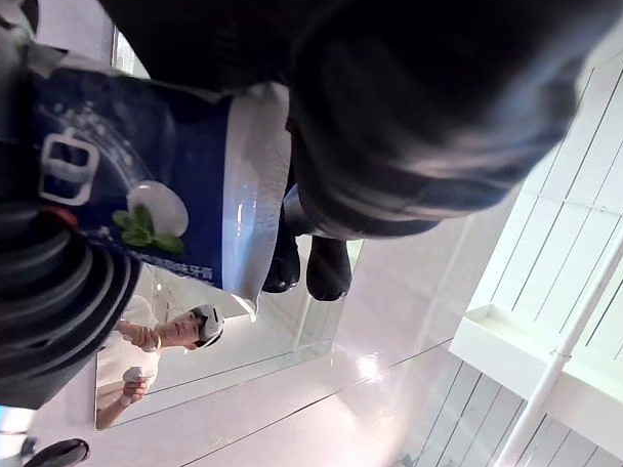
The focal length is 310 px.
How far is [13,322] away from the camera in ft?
0.205

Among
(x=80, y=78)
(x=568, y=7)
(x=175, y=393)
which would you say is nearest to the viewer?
(x=568, y=7)

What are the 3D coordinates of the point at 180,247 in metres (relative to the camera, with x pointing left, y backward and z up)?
(0.031, -0.075, -0.004)

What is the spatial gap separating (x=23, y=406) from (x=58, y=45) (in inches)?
16.48

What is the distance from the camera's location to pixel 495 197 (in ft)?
0.198

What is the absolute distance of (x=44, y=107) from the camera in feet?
0.212

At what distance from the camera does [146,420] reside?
0.714m

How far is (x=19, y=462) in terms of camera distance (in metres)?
0.083

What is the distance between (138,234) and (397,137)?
0.061 meters

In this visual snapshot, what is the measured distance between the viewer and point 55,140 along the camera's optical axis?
0.214 feet

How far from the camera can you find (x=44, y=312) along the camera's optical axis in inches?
2.60

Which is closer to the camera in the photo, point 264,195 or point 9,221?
point 9,221

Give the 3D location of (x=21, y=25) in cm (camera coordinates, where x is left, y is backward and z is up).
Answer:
(5.9, -6.4, 4.2)

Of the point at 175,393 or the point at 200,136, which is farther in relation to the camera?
the point at 175,393

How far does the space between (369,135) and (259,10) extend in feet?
0.131

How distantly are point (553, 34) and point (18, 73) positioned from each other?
3.68 inches

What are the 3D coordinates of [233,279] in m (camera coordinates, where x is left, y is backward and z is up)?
(0.020, -0.080, -0.012)

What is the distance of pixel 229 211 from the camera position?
0.073 metres

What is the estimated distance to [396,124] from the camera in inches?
2.41

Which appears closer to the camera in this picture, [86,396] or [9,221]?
[9,221]

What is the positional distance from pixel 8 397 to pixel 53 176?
51mm

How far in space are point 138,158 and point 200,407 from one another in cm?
89.6

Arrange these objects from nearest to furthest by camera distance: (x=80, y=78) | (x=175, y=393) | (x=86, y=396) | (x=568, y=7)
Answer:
(x=568, y=7) → (x=80, y=78) → (x=86, y=396) → (x=175, y=393)
